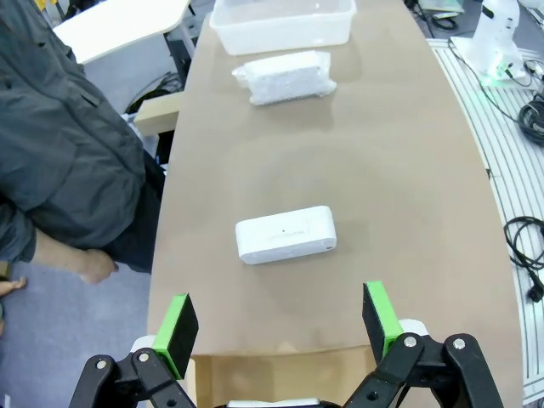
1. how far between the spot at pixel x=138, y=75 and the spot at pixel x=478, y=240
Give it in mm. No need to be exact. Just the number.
2529
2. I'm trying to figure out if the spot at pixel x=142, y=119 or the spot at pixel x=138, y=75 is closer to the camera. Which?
spot at pixel x=142, y=119
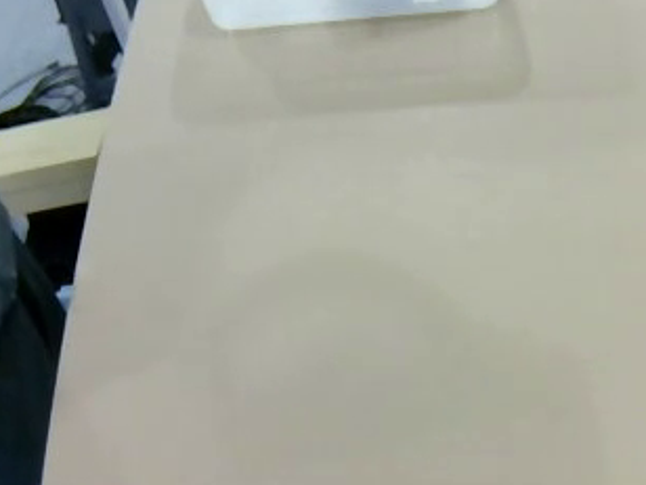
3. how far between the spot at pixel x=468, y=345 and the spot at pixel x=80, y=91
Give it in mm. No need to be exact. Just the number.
1912
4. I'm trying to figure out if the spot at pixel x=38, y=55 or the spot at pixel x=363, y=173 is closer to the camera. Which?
spot at pixel x=363, y=173
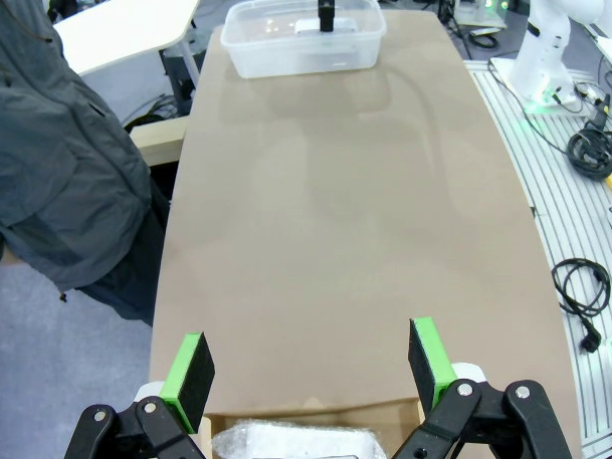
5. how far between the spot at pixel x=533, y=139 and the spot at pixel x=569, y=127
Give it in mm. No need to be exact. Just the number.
157
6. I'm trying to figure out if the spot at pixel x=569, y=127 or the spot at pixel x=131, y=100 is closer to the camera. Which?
spot at pixel x=569, y=127
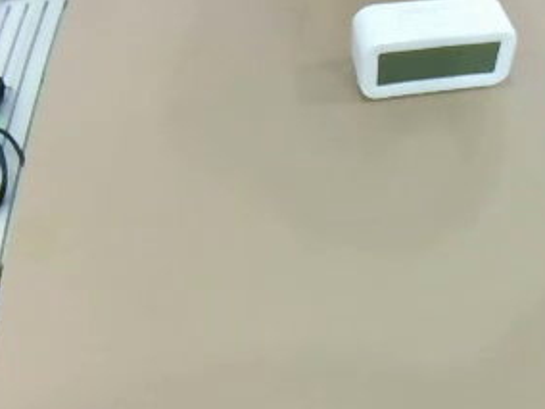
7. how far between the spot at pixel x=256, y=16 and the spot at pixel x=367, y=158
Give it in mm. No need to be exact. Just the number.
203
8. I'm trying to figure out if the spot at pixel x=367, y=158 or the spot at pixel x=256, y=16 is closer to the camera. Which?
spot at pixel x=367, y=158
